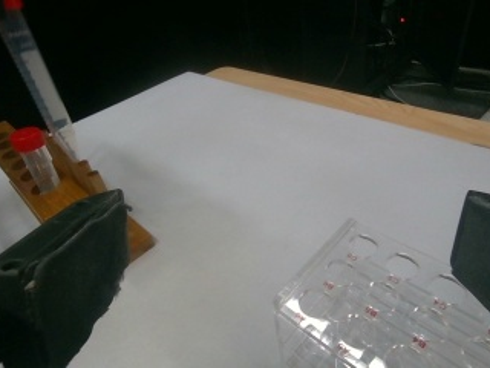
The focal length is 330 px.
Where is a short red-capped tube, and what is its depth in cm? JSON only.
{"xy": [26, 138], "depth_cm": 24.1}
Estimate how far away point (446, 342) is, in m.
0.150
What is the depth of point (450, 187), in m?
0.328
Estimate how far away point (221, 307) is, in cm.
25.9
